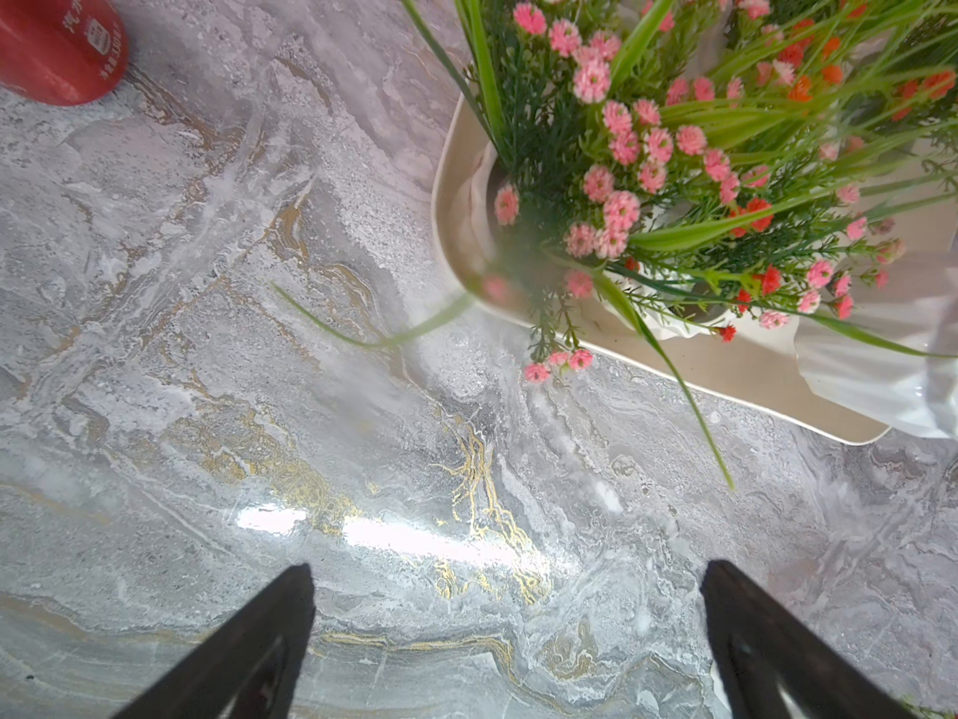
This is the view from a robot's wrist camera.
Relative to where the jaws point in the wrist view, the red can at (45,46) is 4.7 inches up.
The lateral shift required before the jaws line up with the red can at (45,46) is 7.8 inches left.
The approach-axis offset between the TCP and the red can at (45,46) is 5.7 inches.
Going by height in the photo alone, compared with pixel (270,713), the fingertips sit higher.
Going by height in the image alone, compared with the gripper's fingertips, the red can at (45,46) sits higher.
